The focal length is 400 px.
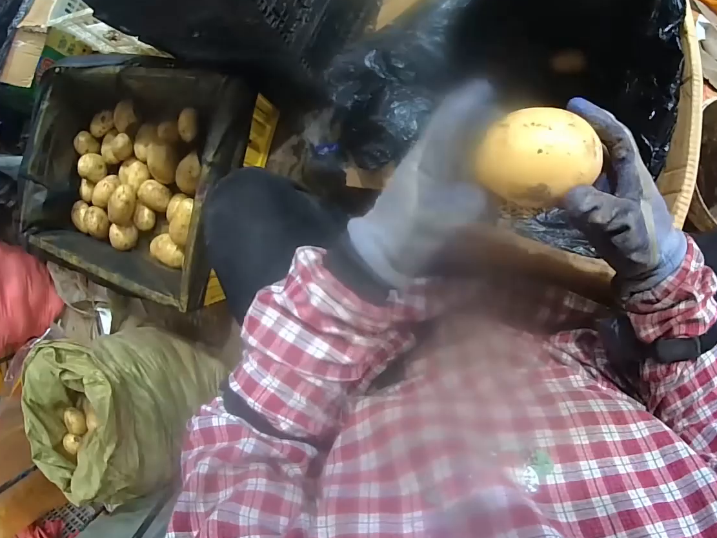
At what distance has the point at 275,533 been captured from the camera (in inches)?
7.39

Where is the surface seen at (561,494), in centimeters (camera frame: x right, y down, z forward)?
(10.3, 12.9, 17.5)

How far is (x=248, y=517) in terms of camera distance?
19.9cm

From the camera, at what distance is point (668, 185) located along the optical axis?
0.369m

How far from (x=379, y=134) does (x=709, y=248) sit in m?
0.388

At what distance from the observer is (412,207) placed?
26.3 cm

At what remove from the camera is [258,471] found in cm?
24.0

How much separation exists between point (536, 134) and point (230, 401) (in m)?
0.302

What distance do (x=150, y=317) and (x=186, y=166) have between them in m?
0.351

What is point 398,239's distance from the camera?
0.872 feet

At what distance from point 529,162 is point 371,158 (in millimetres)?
206

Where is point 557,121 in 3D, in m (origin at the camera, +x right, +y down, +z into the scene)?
(0.129, -0.100, 0.230)

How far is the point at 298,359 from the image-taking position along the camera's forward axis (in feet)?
0.929

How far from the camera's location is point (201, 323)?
0.848m

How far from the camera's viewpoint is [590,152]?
0.233m

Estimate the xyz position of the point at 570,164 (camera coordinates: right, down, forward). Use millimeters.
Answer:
(140, -71, 233)
